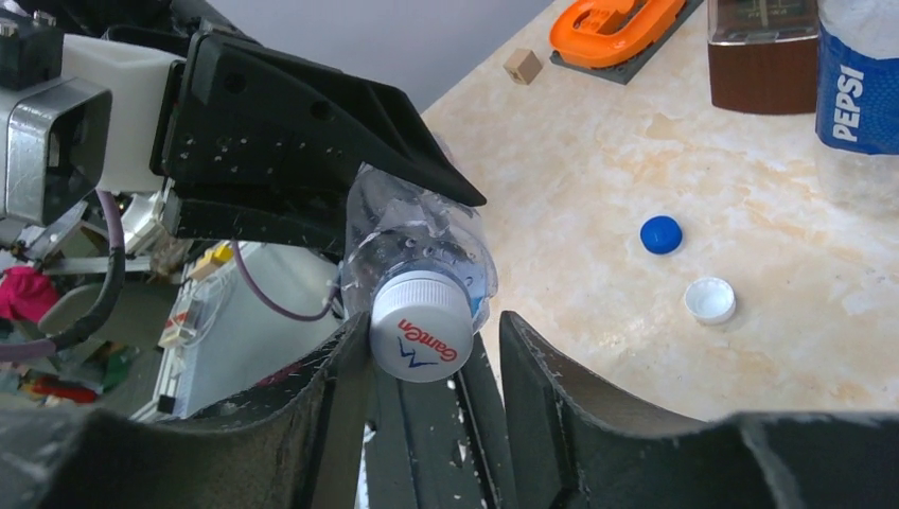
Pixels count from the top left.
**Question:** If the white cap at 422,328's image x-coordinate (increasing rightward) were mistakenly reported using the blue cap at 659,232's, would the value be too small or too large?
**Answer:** too large

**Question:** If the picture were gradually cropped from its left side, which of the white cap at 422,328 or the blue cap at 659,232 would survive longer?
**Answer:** the blue cap

